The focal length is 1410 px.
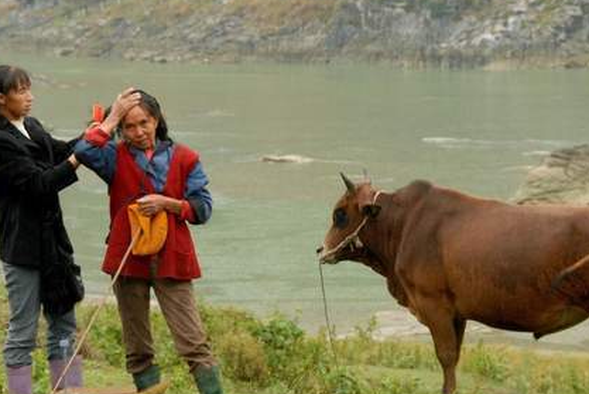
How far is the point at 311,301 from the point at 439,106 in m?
45.9

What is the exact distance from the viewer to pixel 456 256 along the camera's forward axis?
891 cm

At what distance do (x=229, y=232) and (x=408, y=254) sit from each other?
22.4 meters

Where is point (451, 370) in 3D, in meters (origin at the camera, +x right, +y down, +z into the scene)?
(1.01, 1.12, 9.01)

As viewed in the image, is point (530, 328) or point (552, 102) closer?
point (530, 328)

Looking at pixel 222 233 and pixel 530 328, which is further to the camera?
pixel 222 233

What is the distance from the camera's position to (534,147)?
48.6 m

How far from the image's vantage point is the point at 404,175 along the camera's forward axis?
41795 millimetres

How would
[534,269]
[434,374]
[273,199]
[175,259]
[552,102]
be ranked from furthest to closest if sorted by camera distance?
[552,102]
[273,199]
[434,374]
[534,269]
[175,259]

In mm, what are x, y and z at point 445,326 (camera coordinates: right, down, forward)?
(969, 833, 8986)

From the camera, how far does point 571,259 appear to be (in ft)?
28.1

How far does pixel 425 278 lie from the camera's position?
903cm

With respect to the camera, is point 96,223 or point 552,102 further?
point 552,102

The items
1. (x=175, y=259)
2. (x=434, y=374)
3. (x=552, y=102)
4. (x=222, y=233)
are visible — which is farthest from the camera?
(x=552, y=102)

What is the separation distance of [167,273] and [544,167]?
31.3 metres

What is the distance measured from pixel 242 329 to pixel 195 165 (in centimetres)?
457

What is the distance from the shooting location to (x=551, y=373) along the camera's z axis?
13.6m

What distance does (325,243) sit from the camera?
9.42m

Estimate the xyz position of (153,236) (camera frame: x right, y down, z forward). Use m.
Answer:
(-0.73, 0.20, 7.29)

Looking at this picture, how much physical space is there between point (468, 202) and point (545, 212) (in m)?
0.54

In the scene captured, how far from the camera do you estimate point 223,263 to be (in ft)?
89.8

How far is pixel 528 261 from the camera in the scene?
8.69 metres

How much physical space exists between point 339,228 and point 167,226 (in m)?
2.33
